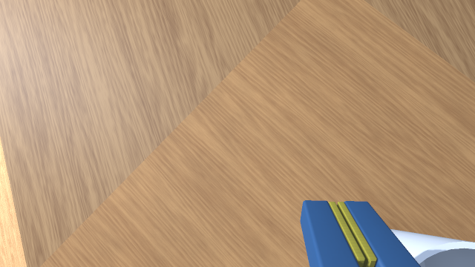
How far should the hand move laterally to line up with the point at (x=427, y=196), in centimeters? right: 10.8 centimeters
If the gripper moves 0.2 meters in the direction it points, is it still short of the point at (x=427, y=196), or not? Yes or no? no
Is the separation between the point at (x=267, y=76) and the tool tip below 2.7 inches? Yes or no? no
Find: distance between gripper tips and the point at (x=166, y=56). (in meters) 0.197 meters
